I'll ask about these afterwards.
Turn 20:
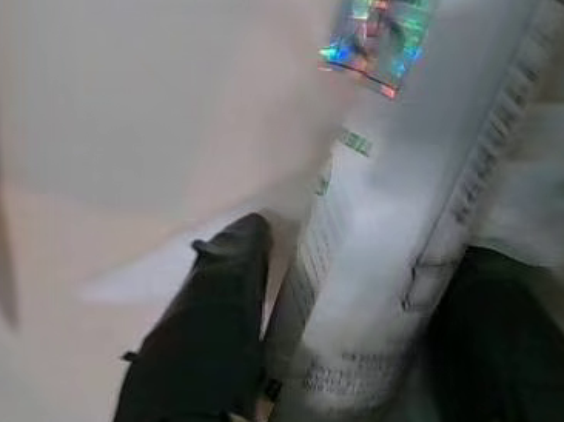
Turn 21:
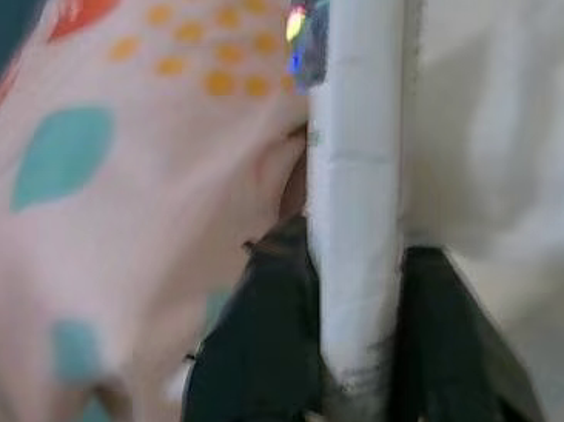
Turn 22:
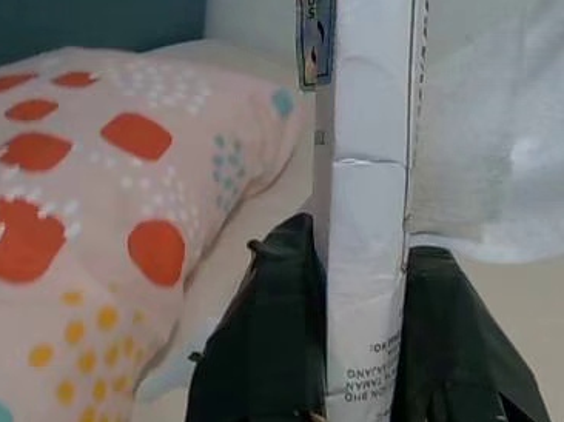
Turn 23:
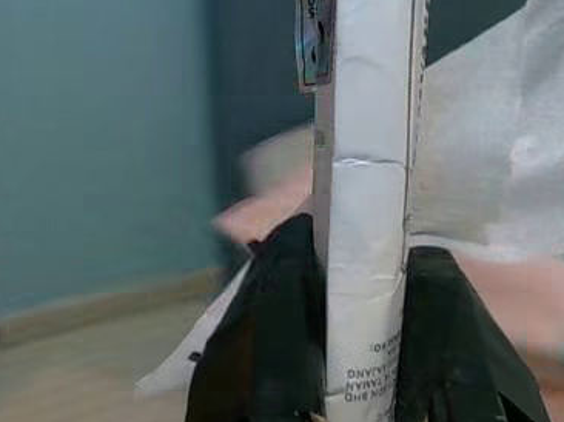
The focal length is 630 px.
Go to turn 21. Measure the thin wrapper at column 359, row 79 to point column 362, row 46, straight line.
0.4 cm.
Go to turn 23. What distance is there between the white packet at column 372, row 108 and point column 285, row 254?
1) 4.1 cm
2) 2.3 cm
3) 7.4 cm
2) 2.3 cm
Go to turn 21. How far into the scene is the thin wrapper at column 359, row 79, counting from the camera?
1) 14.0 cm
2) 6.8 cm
2) 6.8 cm
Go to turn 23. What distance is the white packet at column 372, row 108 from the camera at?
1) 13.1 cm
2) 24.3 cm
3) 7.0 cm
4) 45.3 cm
3) 7.0 cm
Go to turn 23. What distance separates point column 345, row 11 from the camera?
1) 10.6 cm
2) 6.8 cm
2) 6.8 cm
